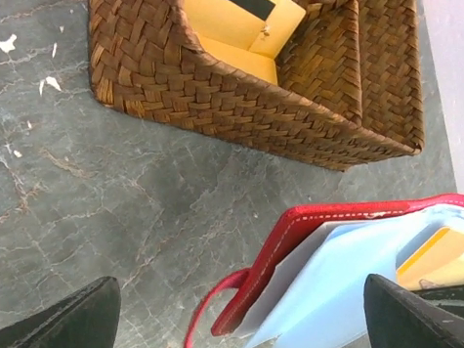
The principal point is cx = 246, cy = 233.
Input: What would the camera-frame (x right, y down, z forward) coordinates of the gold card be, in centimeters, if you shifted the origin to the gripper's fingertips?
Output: 10.3, -0.5, 5.3
